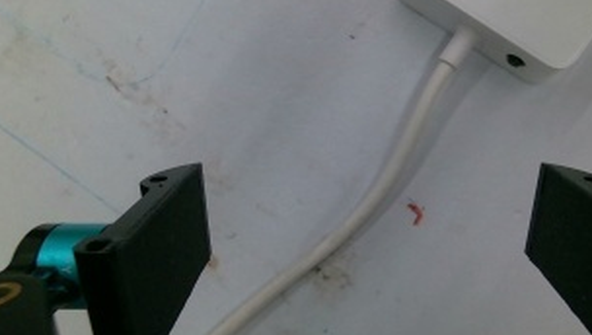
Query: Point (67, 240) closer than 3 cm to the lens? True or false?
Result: false
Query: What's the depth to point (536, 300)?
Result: about 19.6 cm
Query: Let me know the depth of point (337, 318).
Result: about 21.4 cm
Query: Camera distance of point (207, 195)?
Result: about 22.7 cm
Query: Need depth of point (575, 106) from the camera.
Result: about 19.2 cm
